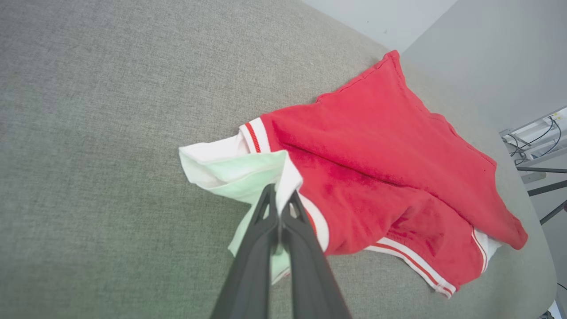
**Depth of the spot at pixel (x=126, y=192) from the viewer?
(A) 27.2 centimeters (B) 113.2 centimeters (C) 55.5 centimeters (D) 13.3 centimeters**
(D)

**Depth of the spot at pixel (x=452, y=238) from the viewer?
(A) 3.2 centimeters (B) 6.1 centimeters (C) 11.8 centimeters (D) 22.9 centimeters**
(D)

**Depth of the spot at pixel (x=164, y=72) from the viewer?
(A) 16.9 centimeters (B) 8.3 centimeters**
(A)

